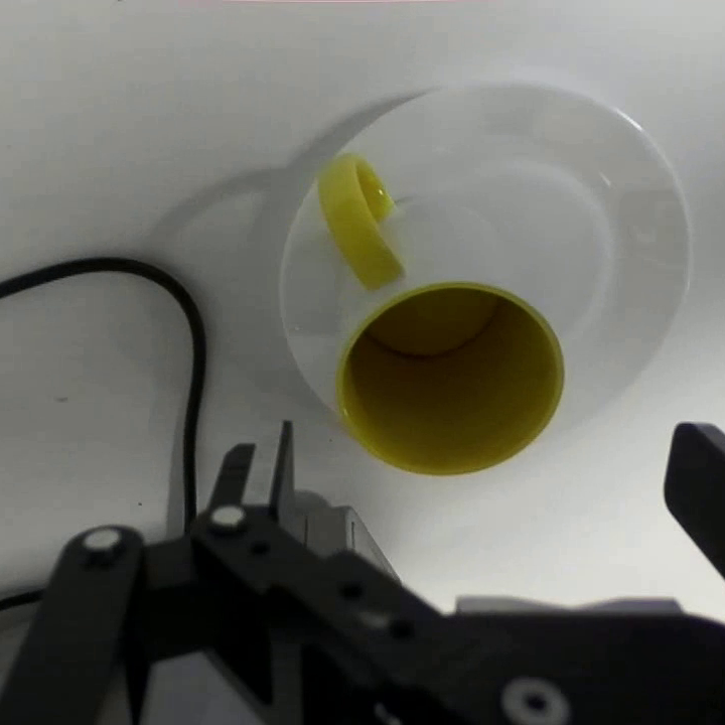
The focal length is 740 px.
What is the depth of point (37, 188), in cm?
31.8
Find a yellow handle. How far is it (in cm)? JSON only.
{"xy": [353, 194], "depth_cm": 25.1}
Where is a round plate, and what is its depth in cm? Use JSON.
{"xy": [524, 152], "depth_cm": 30.4}
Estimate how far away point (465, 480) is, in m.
0.409
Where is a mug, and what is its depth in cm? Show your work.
Position in the image: (443, 350)
Edge pixels: (425, 473), (447, 203)
Size in the image = √((447 - 425)² + (473 - 203)²) = 271 px
True size ≈ 11.5 cm
Distance = focal length · true size / size in the image = 740 · 11.5 / 271 = 31.4 cm
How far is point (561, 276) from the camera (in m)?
0.343
